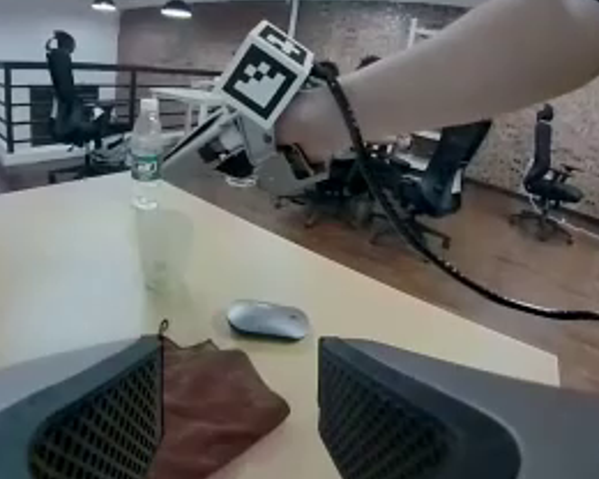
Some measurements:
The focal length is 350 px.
| the cup located at x=164, y=252 depth (from camera) | 46 cm. |
| distance from camera to the mouse located at x=266, y=321 | 44 cm. |
| the spot at pixel x=328, y=74 camera range | 30 cm. |
| the spot at pixel x=395, y=268 depth value | 232 cm. |
